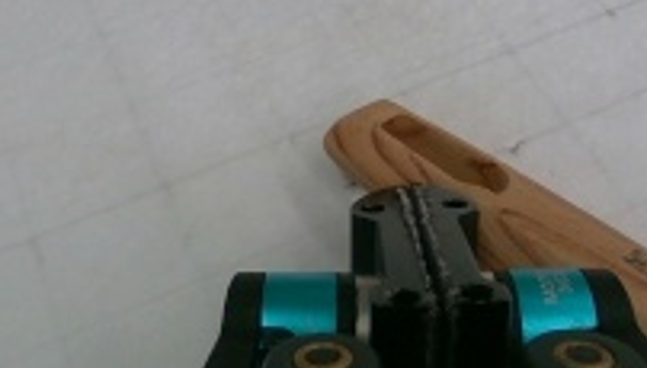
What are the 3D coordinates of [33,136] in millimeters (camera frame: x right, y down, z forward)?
(-53, -9, 128)

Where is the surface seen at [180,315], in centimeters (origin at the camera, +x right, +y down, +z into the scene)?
(-2.3, 2.1, 11.0)

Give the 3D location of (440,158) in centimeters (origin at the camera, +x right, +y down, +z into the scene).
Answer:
(1.8, -0.4, 10.7)

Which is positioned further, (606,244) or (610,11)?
(610,11)

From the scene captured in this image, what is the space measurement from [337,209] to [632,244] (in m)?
0.045

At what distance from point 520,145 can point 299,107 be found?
0.134ft

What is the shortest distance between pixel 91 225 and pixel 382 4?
0.235ft

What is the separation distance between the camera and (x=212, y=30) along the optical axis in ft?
0.460

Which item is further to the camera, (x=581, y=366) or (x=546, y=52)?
(x=546, y=52)

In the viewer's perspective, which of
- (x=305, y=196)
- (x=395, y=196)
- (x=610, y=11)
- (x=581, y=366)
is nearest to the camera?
(x=581, y=366)

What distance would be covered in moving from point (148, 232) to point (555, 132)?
0.074 metres

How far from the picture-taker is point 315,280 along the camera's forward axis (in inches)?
3.40

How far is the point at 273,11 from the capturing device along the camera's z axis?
0.143 metres

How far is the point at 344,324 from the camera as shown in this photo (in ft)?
0.265

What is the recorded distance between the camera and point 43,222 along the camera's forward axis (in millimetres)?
119

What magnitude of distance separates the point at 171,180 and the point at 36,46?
44mm

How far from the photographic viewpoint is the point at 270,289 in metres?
0.085

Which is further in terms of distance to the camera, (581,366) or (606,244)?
(606,244)

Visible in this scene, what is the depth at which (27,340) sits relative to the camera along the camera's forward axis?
0.355 feet

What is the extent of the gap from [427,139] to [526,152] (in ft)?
0.084

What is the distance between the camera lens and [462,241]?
0.278ft

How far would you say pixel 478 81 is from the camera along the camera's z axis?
0.133m

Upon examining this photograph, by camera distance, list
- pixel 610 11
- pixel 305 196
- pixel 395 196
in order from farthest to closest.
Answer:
1. pixel 610 11
2. pixel 305 196
3. pixel 395 196
